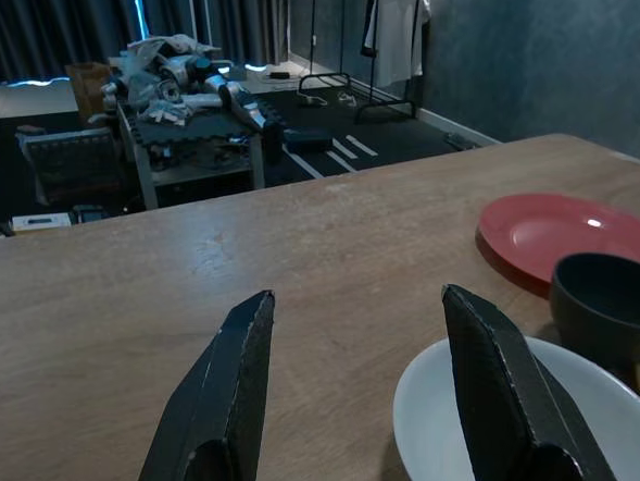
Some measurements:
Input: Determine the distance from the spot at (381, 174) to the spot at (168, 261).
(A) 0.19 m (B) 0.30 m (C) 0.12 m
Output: B
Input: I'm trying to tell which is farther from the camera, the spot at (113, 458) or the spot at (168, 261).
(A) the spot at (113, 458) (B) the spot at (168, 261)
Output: B
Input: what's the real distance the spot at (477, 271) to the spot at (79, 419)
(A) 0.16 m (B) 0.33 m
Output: B
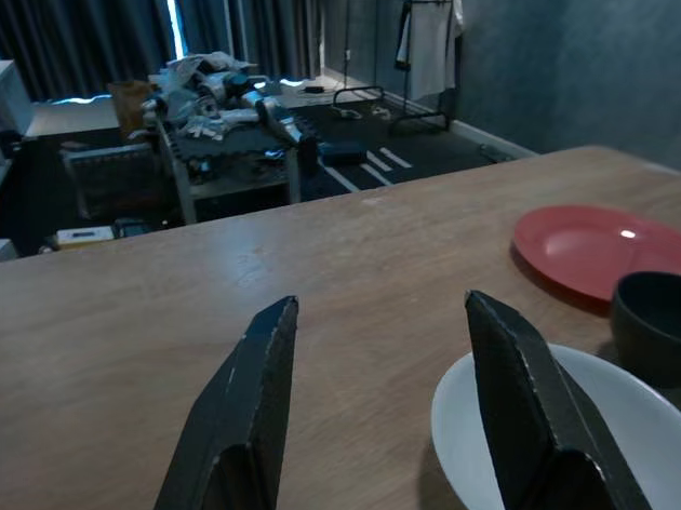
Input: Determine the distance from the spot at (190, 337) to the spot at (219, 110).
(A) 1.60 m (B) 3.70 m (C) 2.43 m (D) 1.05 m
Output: A
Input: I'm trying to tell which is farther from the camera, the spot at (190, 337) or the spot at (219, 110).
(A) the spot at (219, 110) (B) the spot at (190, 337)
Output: A
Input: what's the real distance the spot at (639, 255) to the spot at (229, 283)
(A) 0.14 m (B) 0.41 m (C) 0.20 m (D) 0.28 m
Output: B
